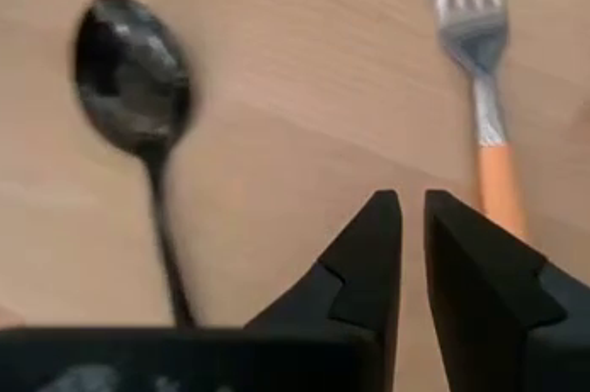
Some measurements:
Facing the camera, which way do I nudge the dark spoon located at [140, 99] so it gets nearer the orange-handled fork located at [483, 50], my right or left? left
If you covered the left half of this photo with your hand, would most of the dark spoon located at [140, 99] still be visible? no
